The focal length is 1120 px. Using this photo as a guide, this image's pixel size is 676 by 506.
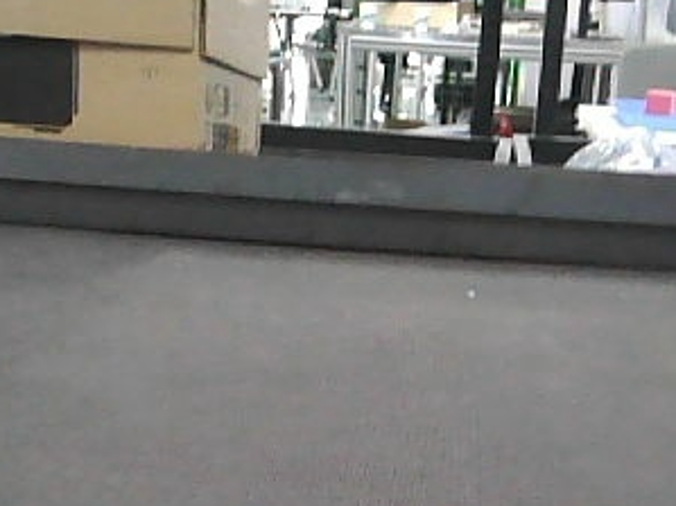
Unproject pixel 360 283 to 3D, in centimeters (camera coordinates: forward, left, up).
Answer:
(88.9, -1.8, -2.4)

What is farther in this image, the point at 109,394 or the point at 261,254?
the point at 261,254

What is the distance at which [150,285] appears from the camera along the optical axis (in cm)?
86.3

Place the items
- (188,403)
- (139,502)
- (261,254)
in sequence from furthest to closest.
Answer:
(261,254), (188,403), (139,502)

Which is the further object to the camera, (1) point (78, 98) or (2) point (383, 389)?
(1) point (78, 98)

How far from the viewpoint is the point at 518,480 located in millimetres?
546

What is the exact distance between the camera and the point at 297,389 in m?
0.662

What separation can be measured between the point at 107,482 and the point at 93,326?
0.798ft

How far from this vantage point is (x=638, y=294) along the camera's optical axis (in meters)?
0.880

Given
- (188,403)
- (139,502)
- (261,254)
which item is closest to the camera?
(139,502)

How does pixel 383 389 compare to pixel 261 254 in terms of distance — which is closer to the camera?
pixel 383 389

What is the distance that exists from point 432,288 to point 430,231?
115mm

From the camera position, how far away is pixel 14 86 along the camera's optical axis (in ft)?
3.390

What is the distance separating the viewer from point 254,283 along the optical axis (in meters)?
0.880

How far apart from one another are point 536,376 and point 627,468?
0.137 meters

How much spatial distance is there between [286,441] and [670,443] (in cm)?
20.8

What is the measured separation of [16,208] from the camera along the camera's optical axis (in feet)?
3.384

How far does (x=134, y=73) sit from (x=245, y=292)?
0.272 metres

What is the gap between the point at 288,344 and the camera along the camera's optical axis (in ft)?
2.427

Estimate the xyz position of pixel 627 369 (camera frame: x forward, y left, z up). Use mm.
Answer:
(713, -188, -76)

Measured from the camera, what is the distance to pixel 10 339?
73.2cm

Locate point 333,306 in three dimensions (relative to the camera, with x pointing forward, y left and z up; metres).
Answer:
(0.827, 0.003, -0.040)

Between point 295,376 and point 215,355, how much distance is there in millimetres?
62
